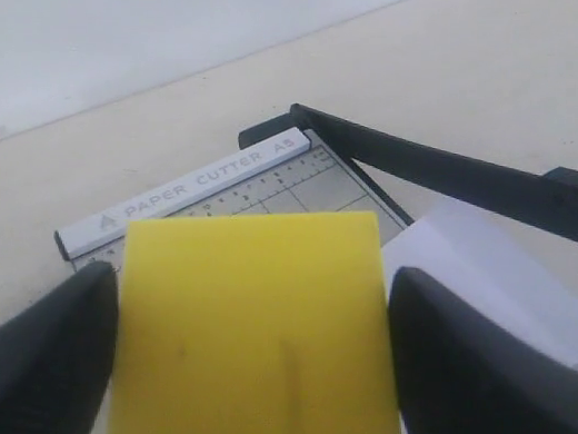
the point at (490, 244) camera range = 30.9 cm
nearer the camera, the point at (20, 119) or the point at (374, 79) = the point at (20, 119)
the point at (123, 190) depth = 37.3 cm
the point at (411, 109) z distance from camera = 43.8 cm
direct distance the point at (535, 411)–the point at (123, 190) = 33.7 cm
distance from the point at (490, 244) to the point at (374, 79) = 20.5 cm
range the point at (411, 109) to the point at (521, 37) = 15.8 cm
viewer distance to the point at (535, 411) = 7.3 cm
